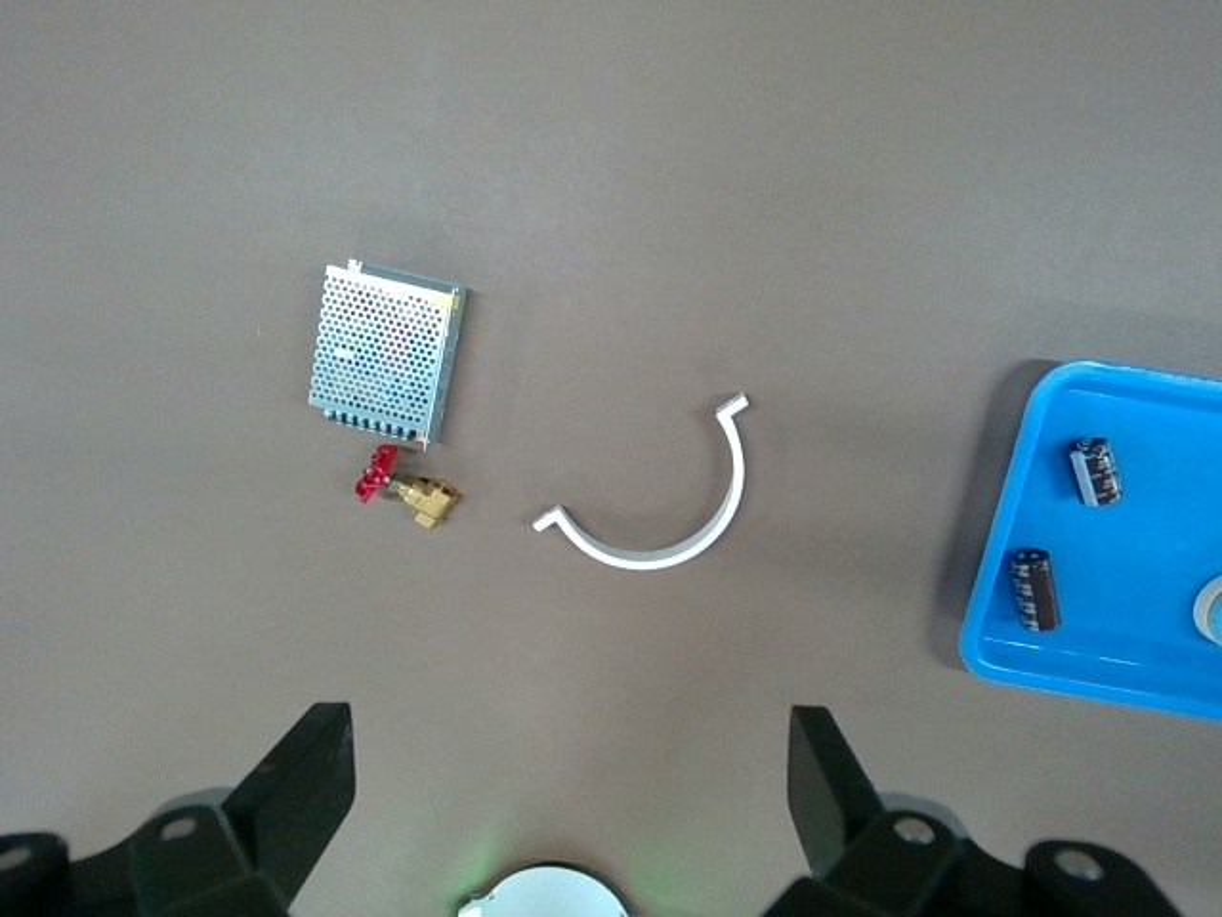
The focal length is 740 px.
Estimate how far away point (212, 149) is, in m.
0.576
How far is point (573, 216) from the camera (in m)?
0.570
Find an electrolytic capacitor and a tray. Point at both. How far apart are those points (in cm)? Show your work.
Electrolytic capacitor: pixel (1028, 562), depth ≈ 57.9 cm
Tray: pixel (1135, 558), depth ≈ 59.7 cm
Difference across the image ≈ 9.8 cm
Depth difference = 59.7 - 57.9 = 1.8 cm
Total distance = √(difference across the image² + depth difference²) = √(9.8² + 1.8²) = 10.0 cm
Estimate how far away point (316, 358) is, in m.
0.577
